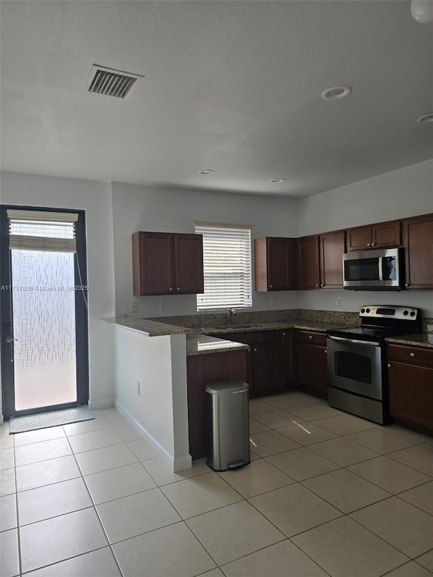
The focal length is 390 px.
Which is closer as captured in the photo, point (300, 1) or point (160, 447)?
point (300, 1)

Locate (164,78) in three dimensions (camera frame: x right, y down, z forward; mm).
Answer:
(-302, -1229, 2305)

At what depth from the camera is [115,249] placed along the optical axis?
459cm

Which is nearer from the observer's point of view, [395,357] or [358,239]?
[395,357]

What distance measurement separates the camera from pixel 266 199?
5.66 meters

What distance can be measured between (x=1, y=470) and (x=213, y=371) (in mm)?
1805

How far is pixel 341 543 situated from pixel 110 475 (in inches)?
66.0

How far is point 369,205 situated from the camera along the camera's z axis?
477 centimetres

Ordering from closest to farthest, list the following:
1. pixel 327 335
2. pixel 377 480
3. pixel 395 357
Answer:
pixel 377 480, pixel 395 357, pixel 327 335

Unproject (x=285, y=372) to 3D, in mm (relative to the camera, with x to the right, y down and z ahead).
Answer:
(889, 1075, 5059)

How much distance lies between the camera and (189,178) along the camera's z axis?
14.8 ft

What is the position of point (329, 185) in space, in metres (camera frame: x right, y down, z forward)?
(1.45, -1.31, 5.04)

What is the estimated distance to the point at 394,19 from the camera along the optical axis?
1.87m

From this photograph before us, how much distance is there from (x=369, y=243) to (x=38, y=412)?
4.10 meters

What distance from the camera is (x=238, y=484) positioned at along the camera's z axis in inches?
109

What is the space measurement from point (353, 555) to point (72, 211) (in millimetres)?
4100

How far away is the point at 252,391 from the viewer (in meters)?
4.88

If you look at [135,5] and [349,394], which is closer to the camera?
[135,5]

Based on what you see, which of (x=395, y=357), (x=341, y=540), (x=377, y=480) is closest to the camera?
(x=341, y=540)

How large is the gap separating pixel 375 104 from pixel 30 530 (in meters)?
3.49

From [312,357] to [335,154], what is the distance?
2379mm

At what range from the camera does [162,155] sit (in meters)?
3.70

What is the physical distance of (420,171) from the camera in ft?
13.7
